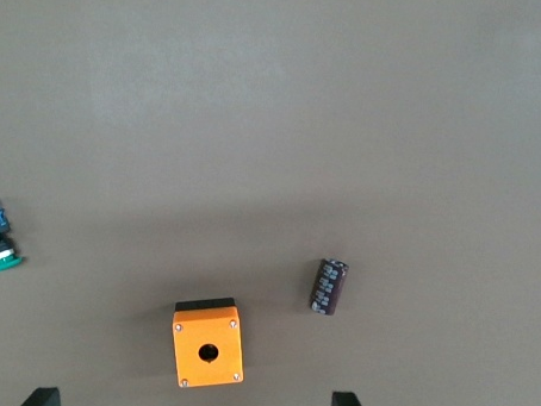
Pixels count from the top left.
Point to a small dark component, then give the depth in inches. <328, 287>, 21.2 inches
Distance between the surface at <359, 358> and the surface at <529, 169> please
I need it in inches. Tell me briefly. Measured point to point, the surface at <359, 358> and the surface at <529, 169> are 12.1 inches apart.
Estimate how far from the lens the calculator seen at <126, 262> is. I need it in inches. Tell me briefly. The camera can't see the calculator from here.
